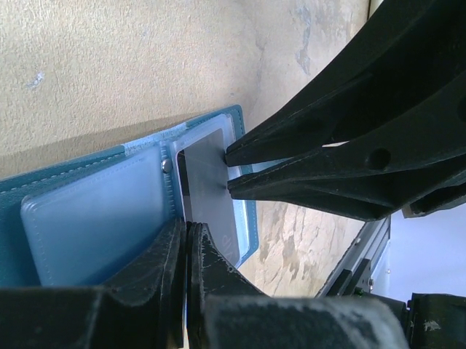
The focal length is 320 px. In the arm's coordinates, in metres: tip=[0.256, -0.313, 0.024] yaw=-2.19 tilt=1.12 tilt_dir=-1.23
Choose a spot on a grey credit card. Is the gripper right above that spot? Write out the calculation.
Grey credit card: at (204, 174)
Going straight down, the gripper lands at: (165, 223)
Gap right in the picture ≈ 0.014 m
Gap up in the picture ≈ 0.025 m
Picture right, in the arm's axes = (cos(yaw), sin(yaw)) = (cos(-2.19), sin(-2.19)) = (-0.580, -0.814)
Picture up, in the arm's axes = (-sin(yaw), cos(yaw)) = (0.814, -0.580)
Move = gap right × picture right + gap up × picture up = 0.014 × (-0.580, -0.814) + 0.025 × (0.814, -0.580) = (0.012, -0.026) m
Target = tip + move = (0.256, -0.313) + (0.012, -0.026) = (0.268, -0.339) m
Length of the move = √(0.012² + (-0.026)²) = 0.029 m
Lined up (within 0.02 m)? 0.029 ≥ 0.02, so no
